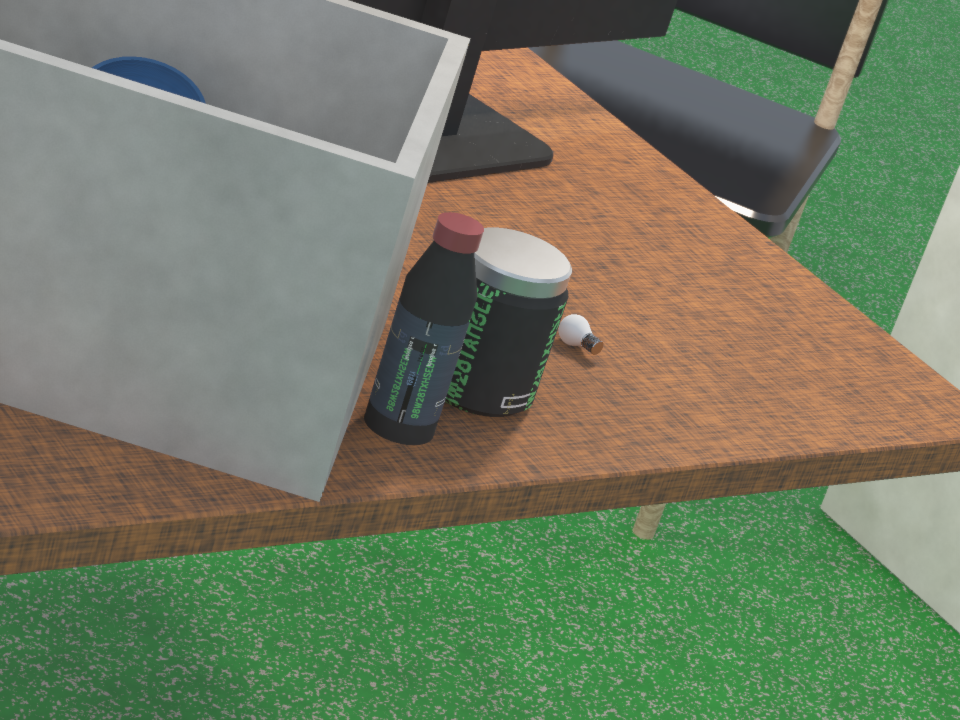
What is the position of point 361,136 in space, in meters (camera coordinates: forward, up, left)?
(1.594, 0.150, 0.080)

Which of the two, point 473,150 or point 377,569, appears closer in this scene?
point 473,150

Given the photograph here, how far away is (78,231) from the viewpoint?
137.5cm

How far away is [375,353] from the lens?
162.4 cm

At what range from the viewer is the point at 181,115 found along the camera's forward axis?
1.34 metres

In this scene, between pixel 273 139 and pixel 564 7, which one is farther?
pixel 564 7

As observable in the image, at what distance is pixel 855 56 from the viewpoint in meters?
3.06

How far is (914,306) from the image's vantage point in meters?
3.02

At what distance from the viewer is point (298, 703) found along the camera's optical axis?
2.47 metres

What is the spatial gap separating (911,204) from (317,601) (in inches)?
79.14

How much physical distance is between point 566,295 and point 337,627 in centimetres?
110.6

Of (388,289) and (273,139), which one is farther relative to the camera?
(388,289)

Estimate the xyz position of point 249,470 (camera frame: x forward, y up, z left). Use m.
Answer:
(1.430, -0.067, 0.139)

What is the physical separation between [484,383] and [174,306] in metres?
0.26

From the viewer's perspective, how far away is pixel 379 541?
279.0cm

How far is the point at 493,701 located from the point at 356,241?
1.29m

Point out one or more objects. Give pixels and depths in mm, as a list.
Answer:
- bottle [426,335]: 1488 mm
- jar [510,323]: 1550 mm

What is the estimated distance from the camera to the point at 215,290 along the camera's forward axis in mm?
1381
